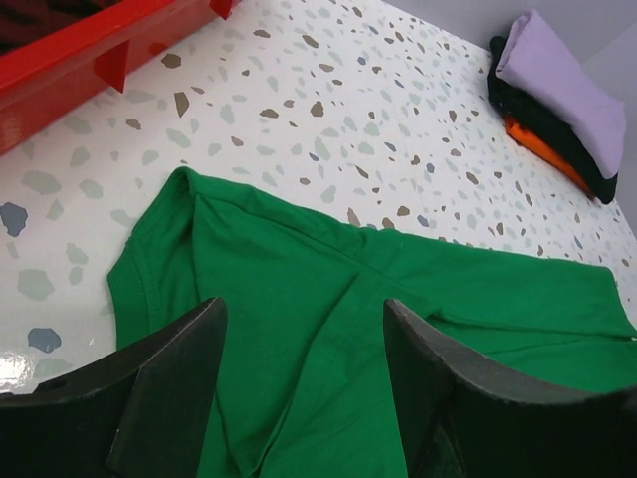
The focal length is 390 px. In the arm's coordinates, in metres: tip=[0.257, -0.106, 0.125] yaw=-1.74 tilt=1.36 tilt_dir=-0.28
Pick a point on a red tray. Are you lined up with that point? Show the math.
Red tray: at (54, 74)
Where the gripper would land if lowered vertically: (221, 362)
Error right in the picture ≈ -0.119 m
Error up in the picture ≈ 0.118 m
Picture right, in the arm's axes = (cos(yaw), sin(yaw)) = (cos(-1.74), sin(-1.74)) = (-0.168, -0.986)
Picture up, in the arm's axes = (-sin(yaw), cos(yaw)) = (0.986, -0.168)
Move = error right × picture right + error up × picture up = -0.119 × (-0.168, -0.986) + 0.118 × (0.986, -0.168) = (0.136, 0.098) m
Target = tip + move = (0.257, -0.106) + (0.136, 0.098) = (0.393, -0.008) m
Length of the move = √(0.136² + 0.098²) = 0.168 m
Lined up (within 0.02 m)? 0.168 ≥ 0.02, so no
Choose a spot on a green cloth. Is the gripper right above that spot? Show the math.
Green cloth: at (304, 279)
Where the gripper would land if lowered vertically: (221, 362)
Error right in the picture ≈ 0.053 m
Error up in the picture ≈ 0.063 m
Picture right, in the arm's axes = (cos(yaw), sin(yaw)) = (cos(-1.74), sin(-1.74)) = (-0.168, -0.986)
Picture up, in the arm's axes = (-sin(yaw), cos(yaw)) = (0.986, -0.168)
Move = error right × picture right + error up × picture up = 0.053 × (-0.168, -0.986) + 0.063 × (0.986, -0.168) = (0.053, -0.063) m
Target = tip + move = (0.257, -0.106) + (0.053, -0.063) = (0.310, -0.169) m
Length of the move = √(0.053² + (-0.063)²) = 0.082 m
Lined up (within 0.02 m)? 0.082 ≥ 0.02, so no
